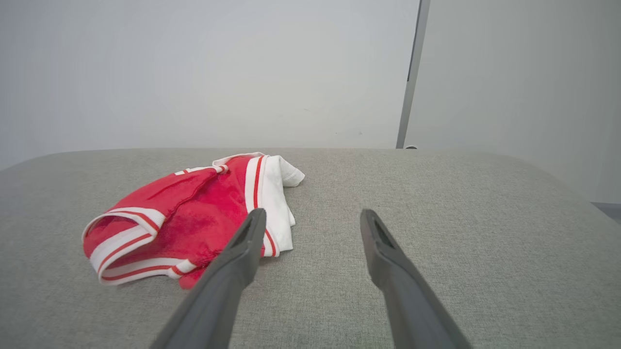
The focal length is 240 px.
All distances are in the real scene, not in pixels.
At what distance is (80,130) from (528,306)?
995mm

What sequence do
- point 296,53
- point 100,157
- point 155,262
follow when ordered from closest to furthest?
point 155,262, point 100,157, point 296,53

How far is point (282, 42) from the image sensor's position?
55.6cm

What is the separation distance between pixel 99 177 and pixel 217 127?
31.9 cm

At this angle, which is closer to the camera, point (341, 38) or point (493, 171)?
point (493, 171)

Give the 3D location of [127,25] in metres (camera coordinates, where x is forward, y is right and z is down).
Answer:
(0.543, -0.425, -0.348)

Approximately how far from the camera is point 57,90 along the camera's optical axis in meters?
0.617

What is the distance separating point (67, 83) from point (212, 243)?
761 mm

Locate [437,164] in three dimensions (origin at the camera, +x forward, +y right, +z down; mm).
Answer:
(388, 211, -15)

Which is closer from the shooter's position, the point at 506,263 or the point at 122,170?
the point at 506,263

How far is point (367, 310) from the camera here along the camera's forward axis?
0.610ft

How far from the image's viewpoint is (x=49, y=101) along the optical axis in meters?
0.630

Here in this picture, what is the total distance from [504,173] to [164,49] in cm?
74.8

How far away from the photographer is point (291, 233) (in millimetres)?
252

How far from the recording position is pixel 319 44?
55.6 centimetres

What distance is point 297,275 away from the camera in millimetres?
211

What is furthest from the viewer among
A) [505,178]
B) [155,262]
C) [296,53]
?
[296,53]

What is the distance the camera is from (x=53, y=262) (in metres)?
0.233

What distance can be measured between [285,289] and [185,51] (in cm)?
60.4

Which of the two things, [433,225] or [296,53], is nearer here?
[433,225]

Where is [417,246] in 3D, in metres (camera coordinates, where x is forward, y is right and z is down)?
(0.235, 0.108, 0.072)

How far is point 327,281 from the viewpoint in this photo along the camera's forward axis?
0.206 metres

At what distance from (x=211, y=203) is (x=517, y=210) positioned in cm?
35.3
